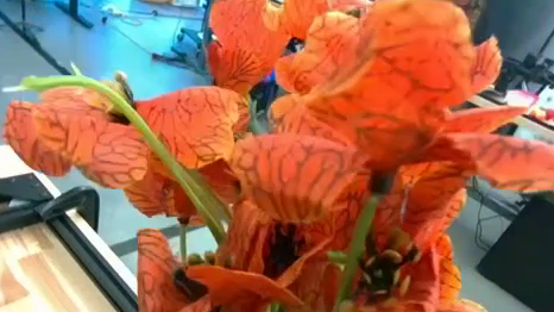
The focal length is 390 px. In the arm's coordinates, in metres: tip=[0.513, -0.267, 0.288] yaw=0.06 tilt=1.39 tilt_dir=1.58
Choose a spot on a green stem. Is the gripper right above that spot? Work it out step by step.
Green stem: at (180, 173)
Going straight down, the gripper lands: below the image
Error right in the image ≈ -0.039 m
Error up in the image ≈ -0.002 m
Image right, in the arm's axes = (cos(yaw), sin(yaw)) = (cos(0.06), sin(0.06)) = (0.998, 0.060)
Image up, in the arm's axes = (-sin(yaw), cos(yaw)) = (-0.060, 0.998)
Move = error right × image right + error up × image up = -0.039 × (0.998, 0.060) + (-0.002) × (-0.060, 0.998) = (-0.039, -0.004) m
New position = tip + move = (0.513, -0.267) + (-0.039, -0.004) = (0.474, -0.271) m
Length of the move = √((-0.039)² + (-0.004)²) = 0.039 m
Lined up (within 0.02 m)? 0.039 ≥ 0.02, so no
